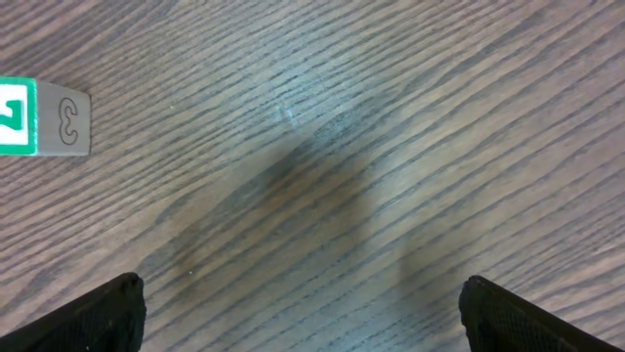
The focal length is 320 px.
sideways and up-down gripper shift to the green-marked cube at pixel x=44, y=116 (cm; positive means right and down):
(-10.6, -4.0)
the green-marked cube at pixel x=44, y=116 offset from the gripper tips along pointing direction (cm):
5.0
